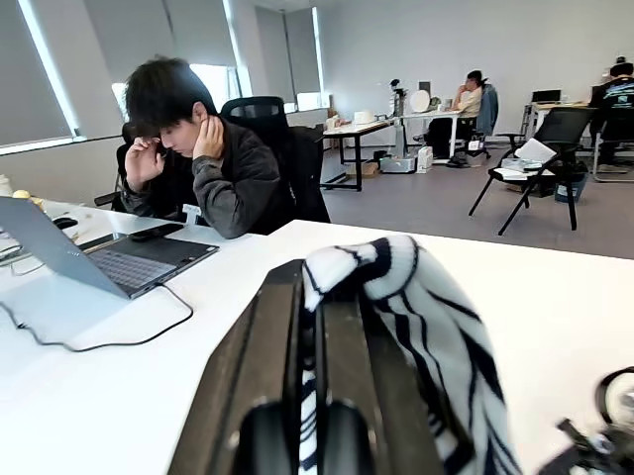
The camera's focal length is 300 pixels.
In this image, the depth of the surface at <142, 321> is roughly 54 cm.
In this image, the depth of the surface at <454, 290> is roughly 9 cm.
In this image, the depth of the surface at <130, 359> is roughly 46 cm.
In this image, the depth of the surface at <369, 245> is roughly 8 cm.
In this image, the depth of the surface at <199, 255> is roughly 75 cm.
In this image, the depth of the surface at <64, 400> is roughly 40 cm.
